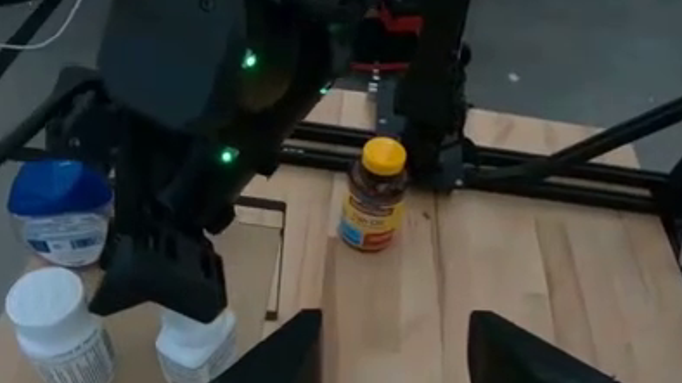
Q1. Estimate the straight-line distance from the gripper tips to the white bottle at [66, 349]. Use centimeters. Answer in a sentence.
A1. Measured at the fingertips, my distance to the white bottle at [66, 349] is 31 cm.

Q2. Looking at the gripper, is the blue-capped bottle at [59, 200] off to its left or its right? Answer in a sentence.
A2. Horizontally, the blue-capped bottle at [59, 200] is offset from the gripper to the left.

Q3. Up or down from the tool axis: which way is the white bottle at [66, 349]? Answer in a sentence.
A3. In the gripper's frame, pointing straight at the white bottle at [66, 349] requires the gripper to move down.

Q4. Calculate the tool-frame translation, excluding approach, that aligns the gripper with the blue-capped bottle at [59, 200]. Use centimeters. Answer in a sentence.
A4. Aligning the claw with the blue-capped bottle at [59, 200] in the gripper frame takes 22 cm left and 5 cm down.

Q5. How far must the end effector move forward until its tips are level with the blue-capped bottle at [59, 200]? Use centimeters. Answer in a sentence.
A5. Ignoring sideways offset, the blue-capped bottle at [59, 200] is ahead of the fingertips along the gripper's pointing direction by 28 cm.

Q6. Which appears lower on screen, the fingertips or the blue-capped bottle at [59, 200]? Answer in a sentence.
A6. The fingertips are lower in the picture.

